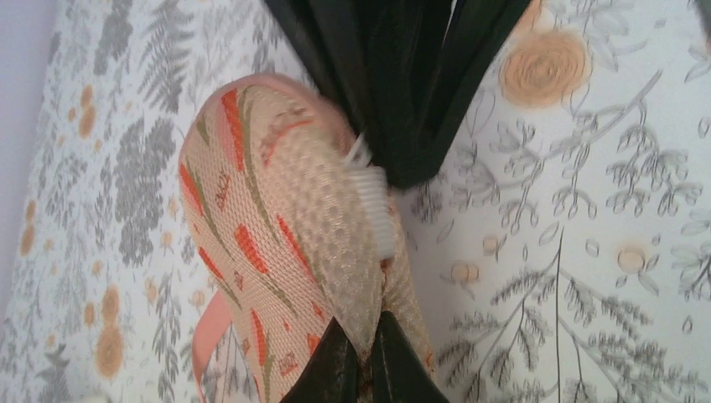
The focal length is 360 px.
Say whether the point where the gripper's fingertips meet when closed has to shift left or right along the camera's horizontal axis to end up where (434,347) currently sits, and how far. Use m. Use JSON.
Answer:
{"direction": "right", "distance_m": 0.037}

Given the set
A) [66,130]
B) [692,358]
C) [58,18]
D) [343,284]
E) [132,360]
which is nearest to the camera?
[343,284]

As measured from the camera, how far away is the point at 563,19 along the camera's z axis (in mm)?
176

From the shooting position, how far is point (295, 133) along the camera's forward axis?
9.2 cm

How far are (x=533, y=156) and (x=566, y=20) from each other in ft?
0.227

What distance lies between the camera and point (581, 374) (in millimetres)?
147

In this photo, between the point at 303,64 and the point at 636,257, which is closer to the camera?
the point at 303,64

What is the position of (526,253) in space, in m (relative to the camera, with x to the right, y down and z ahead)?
(0.078, 0.024, 0.166)

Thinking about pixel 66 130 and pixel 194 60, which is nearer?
pixel 194 60

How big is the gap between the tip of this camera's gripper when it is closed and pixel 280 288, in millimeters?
30

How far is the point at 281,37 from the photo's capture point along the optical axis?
0.924ft

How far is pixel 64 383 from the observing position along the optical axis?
357 millimetres

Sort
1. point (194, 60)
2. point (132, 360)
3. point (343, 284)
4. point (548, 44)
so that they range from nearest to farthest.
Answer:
point (343, 284) < point (548, 44) < point (132, 360) < point (194, 60)

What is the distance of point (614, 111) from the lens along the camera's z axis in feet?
0.517

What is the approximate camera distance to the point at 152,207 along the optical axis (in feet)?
1.088

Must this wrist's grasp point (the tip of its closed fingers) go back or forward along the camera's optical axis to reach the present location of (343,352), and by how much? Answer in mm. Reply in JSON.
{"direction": "back", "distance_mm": 26}

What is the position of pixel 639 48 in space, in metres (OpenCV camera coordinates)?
(0.124, -0.067, 0.157)

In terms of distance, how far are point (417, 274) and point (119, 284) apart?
0.296 metres

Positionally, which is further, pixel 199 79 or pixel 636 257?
pixel 199 79

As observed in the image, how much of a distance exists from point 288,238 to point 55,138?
55.3 cm

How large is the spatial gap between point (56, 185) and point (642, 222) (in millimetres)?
585

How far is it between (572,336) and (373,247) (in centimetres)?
12.0

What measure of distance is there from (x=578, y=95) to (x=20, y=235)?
2.125 ft

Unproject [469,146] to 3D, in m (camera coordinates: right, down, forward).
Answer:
(0.058, -0.028, 0.189)

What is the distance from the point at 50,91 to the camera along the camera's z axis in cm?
52.4

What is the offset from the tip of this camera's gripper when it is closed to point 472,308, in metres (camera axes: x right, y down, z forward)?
(0.053, 0.017, 0.078)

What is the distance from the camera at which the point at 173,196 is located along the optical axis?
0.317 m
